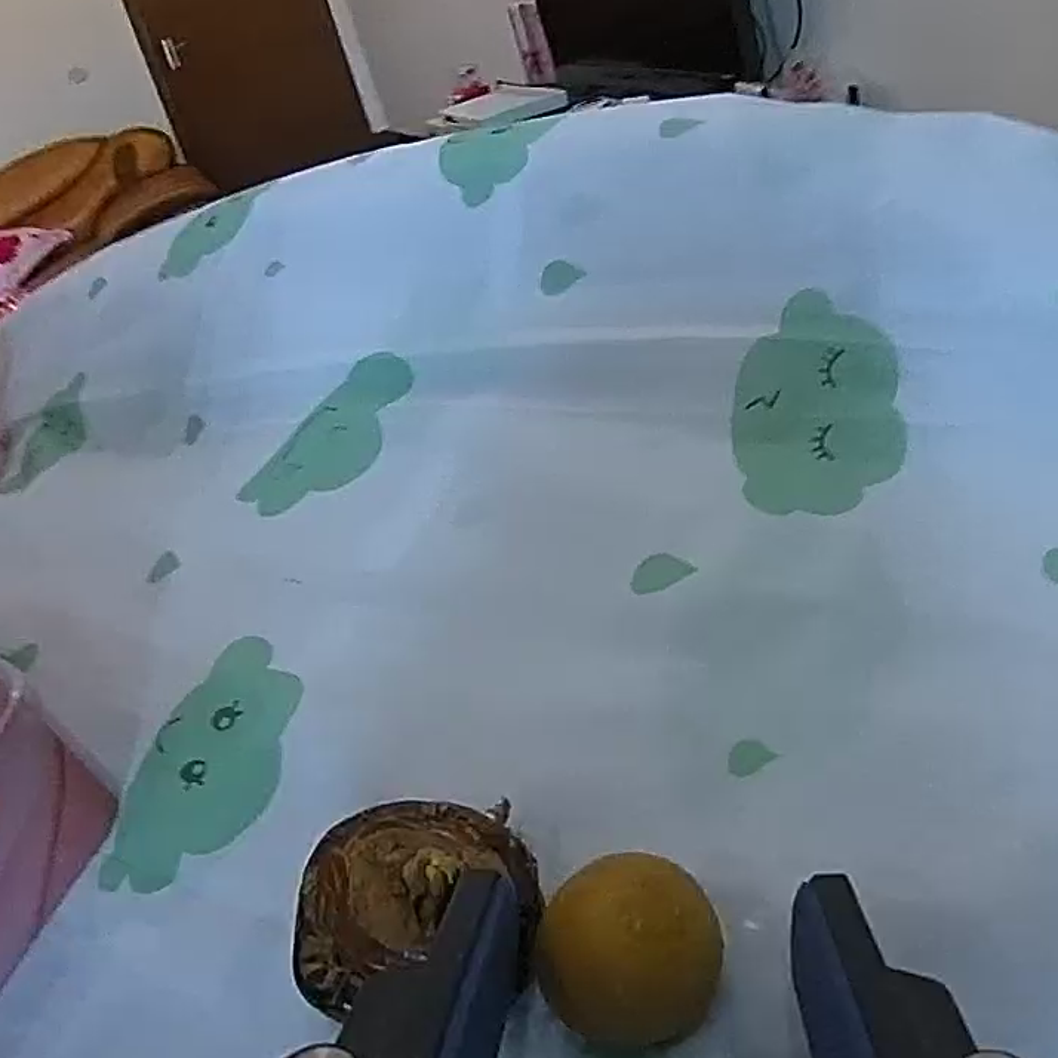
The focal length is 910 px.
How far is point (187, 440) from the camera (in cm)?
29.0
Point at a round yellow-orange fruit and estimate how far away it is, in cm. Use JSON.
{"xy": [631, 950], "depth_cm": 11.5}
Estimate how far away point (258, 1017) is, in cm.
13.8
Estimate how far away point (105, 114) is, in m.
2.91
